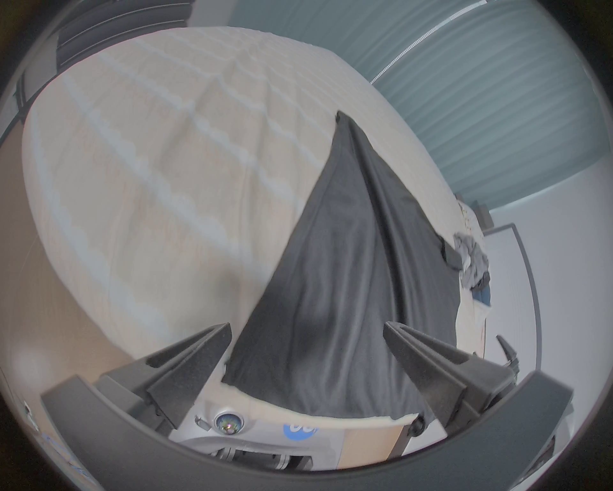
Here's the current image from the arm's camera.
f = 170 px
the surface at (x=260, y=176) distance from lens:
143 millimeters
viewer distance to the surface at (x=386, y=247):
213 millimeters
the surface at (x=418, y=112) z-depth:
954 millimeters
estimated depth of the surface at (x=376, y=264):
192 millimeters
the surface at (x=374, y=340) depth value:
160 millimeters
the surface at (x=364, y=235) camera range:
192 millimeters
